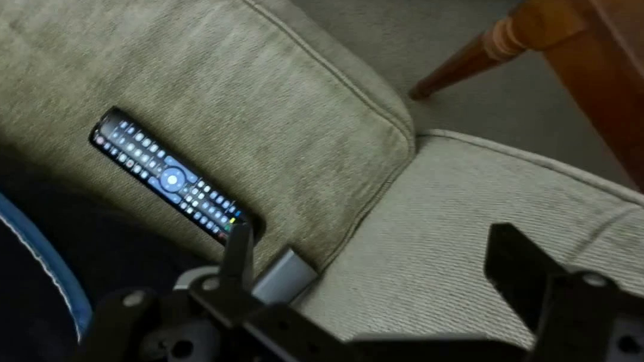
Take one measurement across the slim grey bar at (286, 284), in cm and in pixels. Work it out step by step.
Actual size ≈ 5.1 cm
Endpoints: (268, 267), (298, 296)
Size in pixels = √((298 - 268)² + (296 - 267)²) = 42 px
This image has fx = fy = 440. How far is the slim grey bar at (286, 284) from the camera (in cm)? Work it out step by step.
Depth = focal length × actual size / size in pixels = 440 × 5.1 / 42 = 53.4 cm
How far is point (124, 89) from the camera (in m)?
0.486
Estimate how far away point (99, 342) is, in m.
0.093
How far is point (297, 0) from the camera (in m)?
0.937
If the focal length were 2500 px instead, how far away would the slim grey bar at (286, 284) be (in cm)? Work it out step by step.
Depth = focal length × actual size / size in pixels = 2500 × 5.1 / 42 = 303.6 cm
